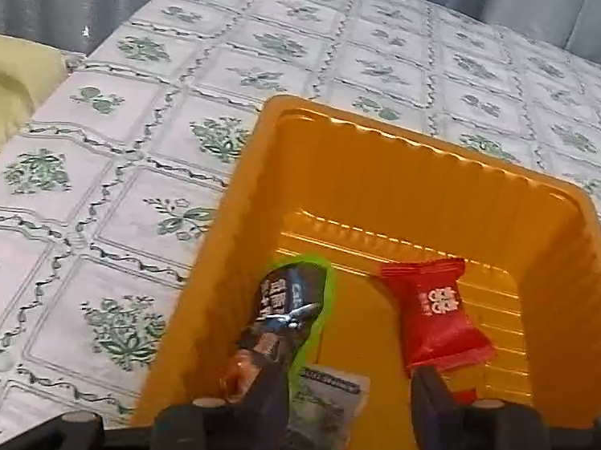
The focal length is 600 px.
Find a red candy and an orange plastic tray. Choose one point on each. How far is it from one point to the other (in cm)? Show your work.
Red candy: pixel (439, 334), depth ≈ 30.9 cm
Orange plastic tray: pixel (349, 189), depth ≈ 37.3 cm
Difference across the image ≈ 9.3 cm
Depth difference = 37.3 − 30.9 = 6.4 cm
Total distance = √(difference across the image² + depth difference²) = √(9.3² + 6.4²) = 11.3 cm
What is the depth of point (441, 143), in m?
0.365
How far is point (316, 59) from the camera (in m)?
0.544
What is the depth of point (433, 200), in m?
0.374
